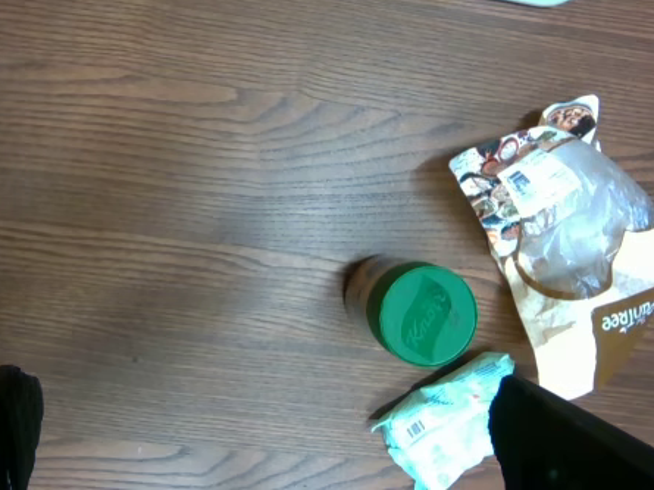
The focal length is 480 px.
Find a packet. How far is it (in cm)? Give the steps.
Location: (581, 245)
Endpoints: (530, 130), (626, 358)
Size in the image = √((626 − 530)² + (358 − 130)²) = 247 px
True size ≈ 18.7 cm
Depth = focal length × true size / size in the image = 480 × 18.7 / 247 = 36.3 cm
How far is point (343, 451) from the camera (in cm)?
38.6
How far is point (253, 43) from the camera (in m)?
0.372
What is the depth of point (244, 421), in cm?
37.9
